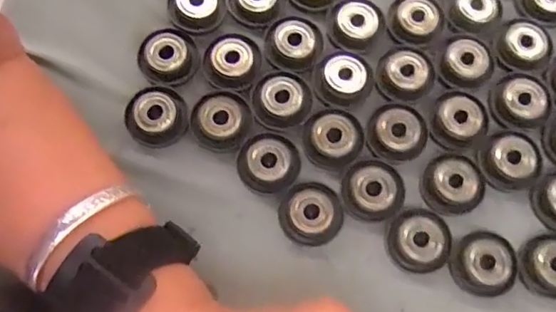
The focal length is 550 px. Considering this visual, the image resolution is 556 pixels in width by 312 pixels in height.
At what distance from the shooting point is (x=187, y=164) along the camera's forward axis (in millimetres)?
286

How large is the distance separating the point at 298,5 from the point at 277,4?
0.039 feet

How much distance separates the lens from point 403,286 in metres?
0.272

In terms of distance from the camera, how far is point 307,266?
27.3 cm

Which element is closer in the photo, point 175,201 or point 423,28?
point 175,201

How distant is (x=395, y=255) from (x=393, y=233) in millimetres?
11

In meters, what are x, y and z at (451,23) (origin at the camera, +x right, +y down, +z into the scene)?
(0.098, -0.075, 0.310)

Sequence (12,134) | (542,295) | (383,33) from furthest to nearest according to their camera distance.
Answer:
(383,33), (542,295), (12,134)

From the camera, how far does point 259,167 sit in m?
0.281

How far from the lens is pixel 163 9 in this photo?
0.309m

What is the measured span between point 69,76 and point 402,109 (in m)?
0.179

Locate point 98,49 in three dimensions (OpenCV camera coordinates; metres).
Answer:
(-0.098, -0.059, 0.301)

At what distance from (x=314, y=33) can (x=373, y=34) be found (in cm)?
3.3

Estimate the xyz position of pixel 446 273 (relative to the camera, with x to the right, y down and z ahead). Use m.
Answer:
(0.084, 0.059, 0.274)

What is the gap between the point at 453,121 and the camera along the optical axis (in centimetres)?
29.0

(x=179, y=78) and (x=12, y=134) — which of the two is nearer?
(x=12, y=134)

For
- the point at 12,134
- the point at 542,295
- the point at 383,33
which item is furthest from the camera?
the point at 383,33

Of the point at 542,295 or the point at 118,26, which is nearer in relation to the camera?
the point at 542,295

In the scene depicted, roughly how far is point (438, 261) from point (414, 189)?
0.040 m

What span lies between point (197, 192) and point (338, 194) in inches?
2.86

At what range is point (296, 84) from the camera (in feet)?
0.962

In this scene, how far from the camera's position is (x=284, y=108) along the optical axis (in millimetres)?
290

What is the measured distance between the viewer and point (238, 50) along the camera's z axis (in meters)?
0.296
